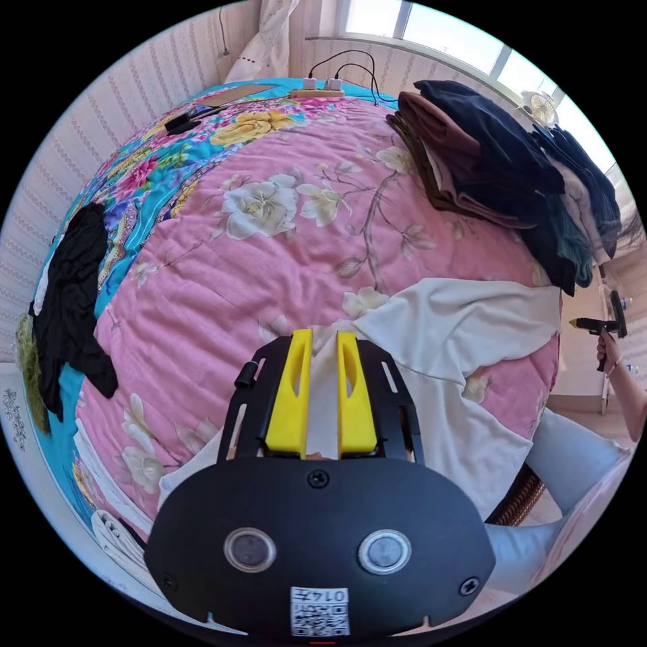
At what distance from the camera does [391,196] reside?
0.273 m

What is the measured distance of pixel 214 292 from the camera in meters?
0.224

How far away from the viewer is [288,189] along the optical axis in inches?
9.99

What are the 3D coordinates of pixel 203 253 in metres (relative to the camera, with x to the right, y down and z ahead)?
(-0.182, -0.112, 0.230)

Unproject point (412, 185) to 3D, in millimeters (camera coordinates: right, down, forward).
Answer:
(165, -282, 285)

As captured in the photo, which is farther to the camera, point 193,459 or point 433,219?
point 433,219

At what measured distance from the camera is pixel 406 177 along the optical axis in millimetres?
286

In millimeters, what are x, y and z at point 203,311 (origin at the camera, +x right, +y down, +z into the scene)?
(-163, -25, 219)

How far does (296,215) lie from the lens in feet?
0.816

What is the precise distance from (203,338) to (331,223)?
0.239m

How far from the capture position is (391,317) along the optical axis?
209mm

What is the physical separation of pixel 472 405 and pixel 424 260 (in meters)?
0.224

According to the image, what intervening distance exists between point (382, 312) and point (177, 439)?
32.9 centimetres

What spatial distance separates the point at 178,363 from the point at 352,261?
0.906 feet

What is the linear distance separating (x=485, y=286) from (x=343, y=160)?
0.348 meters

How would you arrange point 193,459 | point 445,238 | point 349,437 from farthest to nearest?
point 445,238
point 193,459
point 349,437

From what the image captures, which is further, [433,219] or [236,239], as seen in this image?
[433,219]

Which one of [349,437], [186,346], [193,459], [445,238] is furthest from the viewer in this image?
[445,238]

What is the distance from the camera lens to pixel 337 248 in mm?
253

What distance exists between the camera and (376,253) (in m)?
0.259

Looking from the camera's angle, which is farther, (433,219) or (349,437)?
(433,219)

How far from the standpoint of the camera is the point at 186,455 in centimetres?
19.7

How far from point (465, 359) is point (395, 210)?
25.5 centimetres
